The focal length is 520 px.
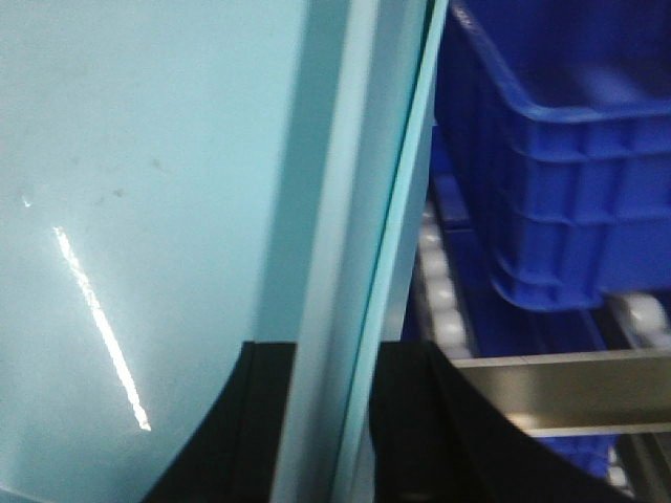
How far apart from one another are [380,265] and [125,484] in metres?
0.152

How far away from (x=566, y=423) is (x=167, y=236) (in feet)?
1.163

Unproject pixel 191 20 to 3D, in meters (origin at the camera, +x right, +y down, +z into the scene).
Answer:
(-0.058, -0.087, 0.212)

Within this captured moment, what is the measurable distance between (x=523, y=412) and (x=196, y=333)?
1.012ft

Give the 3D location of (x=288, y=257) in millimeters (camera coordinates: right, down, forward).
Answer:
(-19, 9, 207)

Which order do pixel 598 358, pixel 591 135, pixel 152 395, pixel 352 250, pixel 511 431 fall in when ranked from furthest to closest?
pixel 598 358 → pixel 591 135 → pixel 152 395 → pixel 352 250 → pixel 511 431

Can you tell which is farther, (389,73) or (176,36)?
(176,36)

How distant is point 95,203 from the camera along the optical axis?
8.41 inches

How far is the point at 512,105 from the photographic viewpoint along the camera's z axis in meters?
0.341

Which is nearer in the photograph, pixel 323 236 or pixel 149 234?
pixel 323 236

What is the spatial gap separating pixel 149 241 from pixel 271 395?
141mm

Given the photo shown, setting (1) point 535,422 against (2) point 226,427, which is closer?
(2) point 226,427

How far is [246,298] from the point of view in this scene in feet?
0.679

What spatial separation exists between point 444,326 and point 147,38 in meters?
0.351

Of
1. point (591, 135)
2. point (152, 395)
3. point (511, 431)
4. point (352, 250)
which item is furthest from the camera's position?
point (591, 135)

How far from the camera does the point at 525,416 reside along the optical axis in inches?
16.35

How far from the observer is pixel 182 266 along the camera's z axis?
209mm

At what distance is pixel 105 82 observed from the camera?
8.36 inches

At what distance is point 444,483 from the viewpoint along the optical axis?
0.239ft

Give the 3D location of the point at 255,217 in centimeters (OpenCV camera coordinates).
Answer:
(-3.3, -0.7, 21.1)

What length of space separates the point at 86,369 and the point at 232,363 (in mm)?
59

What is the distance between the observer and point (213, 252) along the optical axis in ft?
0.687

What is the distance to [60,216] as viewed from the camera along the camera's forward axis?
215 millimetres
